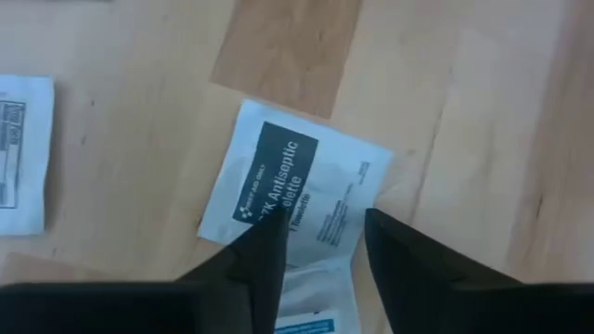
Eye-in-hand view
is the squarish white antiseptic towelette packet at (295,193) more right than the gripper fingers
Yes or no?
No
